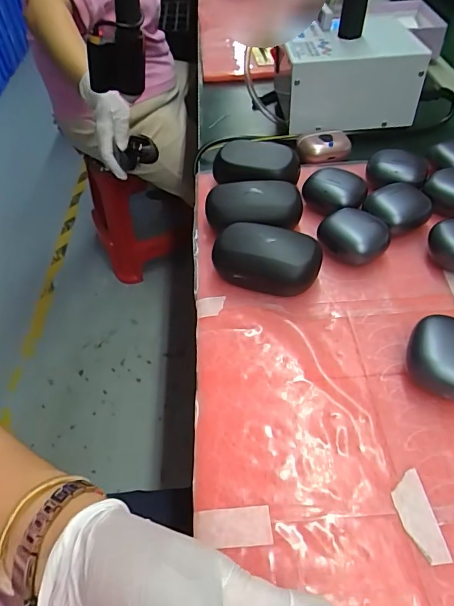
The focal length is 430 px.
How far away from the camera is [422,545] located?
0.742 ft

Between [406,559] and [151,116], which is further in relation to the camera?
[151,116]

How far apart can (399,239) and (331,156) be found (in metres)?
0.143

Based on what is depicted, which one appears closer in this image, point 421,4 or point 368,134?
point 368,134

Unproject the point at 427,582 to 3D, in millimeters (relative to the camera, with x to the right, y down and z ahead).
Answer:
(101, 141, 215)

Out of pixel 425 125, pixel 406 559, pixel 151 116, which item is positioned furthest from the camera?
pixel 151 116

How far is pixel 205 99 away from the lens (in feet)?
1.993

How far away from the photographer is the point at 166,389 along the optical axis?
3.728 feet

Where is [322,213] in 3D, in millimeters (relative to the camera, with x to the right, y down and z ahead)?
(89, -84, 395)

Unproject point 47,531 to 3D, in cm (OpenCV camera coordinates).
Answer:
(-8.4, 10.6, 20.4)

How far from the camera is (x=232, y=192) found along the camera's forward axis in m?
0.385

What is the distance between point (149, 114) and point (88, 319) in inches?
24.31

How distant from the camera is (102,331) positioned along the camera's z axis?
1.250m

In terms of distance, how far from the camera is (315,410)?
0.280 metres

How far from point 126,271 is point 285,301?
109.9 centimetres

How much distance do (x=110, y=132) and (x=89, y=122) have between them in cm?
40.7

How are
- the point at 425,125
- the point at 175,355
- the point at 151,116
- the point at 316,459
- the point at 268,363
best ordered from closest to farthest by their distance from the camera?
the point at 316,459 → the point at 268,363 → the point at 425,125 → the point at 151,116 → the point at 175,355

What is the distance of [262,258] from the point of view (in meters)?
0.329

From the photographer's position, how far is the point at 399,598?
0.211 m

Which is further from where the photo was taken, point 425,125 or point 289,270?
point 425,125

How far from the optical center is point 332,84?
463 millimetres

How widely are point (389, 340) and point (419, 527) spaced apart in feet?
0.405

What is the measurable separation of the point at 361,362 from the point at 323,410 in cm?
4.7
